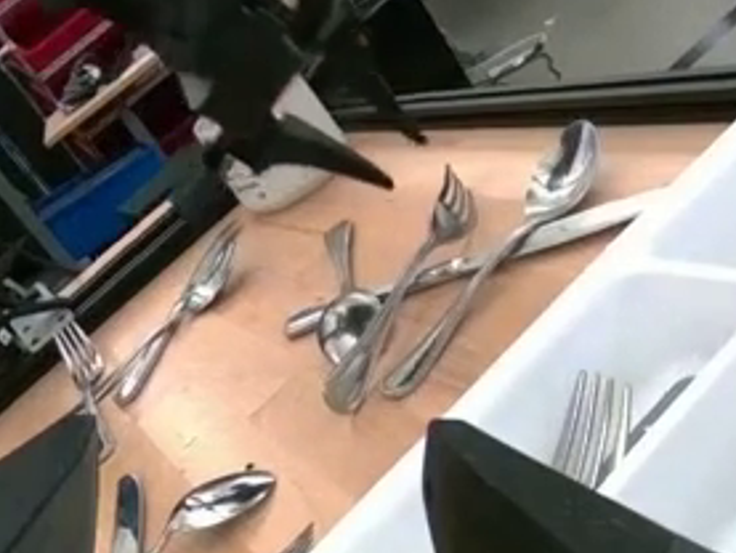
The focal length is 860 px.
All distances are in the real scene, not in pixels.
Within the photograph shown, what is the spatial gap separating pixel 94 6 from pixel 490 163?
259 mm

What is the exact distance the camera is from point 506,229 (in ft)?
1.58

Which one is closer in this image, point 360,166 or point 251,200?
point 360,166

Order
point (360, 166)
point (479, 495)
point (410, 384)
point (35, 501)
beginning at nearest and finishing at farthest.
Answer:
1. point (35, 501)
2. point (479, 495)
3. point (410, 384)
4. point (360, 166)

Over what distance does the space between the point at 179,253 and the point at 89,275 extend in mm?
108

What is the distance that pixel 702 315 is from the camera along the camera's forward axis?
0.31 m

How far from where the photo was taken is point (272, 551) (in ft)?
1.20

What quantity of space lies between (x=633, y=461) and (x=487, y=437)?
16.5 cm

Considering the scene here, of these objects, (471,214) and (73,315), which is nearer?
(471,214)

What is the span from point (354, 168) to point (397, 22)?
2.57 m

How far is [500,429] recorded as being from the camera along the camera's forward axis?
0.30 m

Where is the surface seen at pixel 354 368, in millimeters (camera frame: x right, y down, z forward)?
(-8, 46, 442)

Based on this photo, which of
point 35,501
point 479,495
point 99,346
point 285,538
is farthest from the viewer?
point 99,346

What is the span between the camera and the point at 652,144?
46.8cm

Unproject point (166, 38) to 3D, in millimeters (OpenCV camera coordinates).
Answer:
(-100, -119, 421)

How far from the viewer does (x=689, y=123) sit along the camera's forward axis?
1.544 ft

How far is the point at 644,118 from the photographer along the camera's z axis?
49.7 cm

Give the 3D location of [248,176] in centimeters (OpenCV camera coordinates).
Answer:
(-9.7, -7.9, 68.7)

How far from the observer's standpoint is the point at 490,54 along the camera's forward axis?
3.73 meters

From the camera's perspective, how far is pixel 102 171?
10.964ft

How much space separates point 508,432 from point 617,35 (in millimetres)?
3059

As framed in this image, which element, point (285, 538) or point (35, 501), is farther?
point (285, 538)

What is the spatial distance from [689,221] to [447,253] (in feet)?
0.57
